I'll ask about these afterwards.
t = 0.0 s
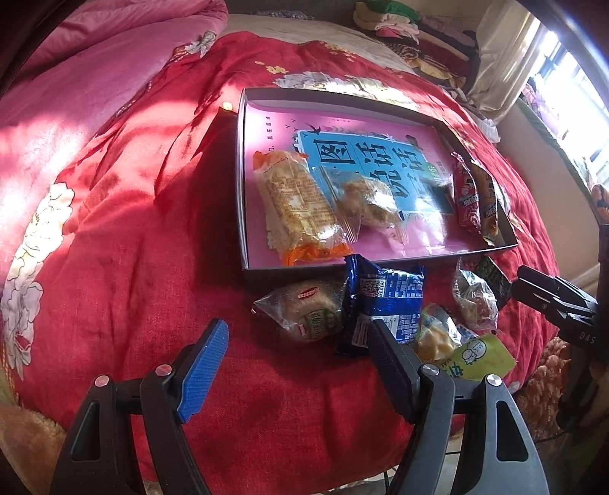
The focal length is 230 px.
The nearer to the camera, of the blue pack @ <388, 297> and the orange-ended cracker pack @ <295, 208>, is the blue pack.
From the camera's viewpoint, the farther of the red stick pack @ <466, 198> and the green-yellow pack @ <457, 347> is the red stick pack.
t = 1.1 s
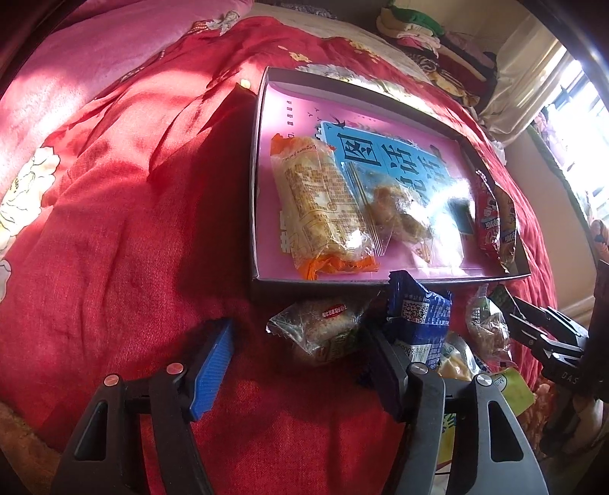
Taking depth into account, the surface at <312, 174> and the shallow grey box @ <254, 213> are 2 inches apart.
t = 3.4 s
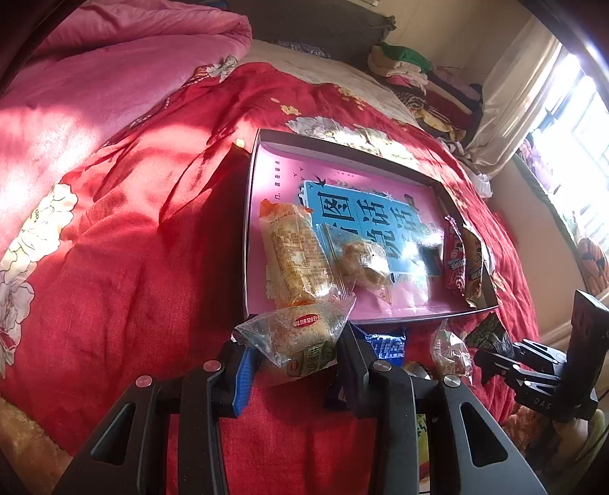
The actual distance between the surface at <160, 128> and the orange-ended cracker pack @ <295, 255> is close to 9 inches.
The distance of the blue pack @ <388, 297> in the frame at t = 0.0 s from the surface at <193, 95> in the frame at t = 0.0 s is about 13 inches.
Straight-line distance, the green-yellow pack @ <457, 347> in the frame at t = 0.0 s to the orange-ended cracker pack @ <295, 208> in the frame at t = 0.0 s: 6 inches.
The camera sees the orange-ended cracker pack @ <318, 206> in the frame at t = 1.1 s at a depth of 5 inches.
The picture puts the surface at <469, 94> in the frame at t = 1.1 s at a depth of 41 inches.
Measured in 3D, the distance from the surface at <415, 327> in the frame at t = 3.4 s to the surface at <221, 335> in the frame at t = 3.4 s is 7 inches.
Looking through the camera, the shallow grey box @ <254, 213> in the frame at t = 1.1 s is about 4 inches away.
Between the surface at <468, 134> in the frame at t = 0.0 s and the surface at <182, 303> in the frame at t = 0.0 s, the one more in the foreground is the surface at <182, 303> in the frame at t = 0.0 s.
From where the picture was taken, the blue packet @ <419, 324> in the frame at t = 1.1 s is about 4 inches away.
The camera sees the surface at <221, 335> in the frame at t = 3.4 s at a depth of 6 inches.
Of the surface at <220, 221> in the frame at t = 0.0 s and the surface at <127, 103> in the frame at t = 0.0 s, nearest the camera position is the surface at <220, 221> in the frame at t = 0.0 s.
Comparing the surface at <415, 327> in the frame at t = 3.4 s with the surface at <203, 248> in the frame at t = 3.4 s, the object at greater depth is the surface at <415, 327> in the frame at t = 3.4 s.
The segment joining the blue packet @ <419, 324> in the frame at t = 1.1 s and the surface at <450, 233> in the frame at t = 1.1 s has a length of 5 inches.
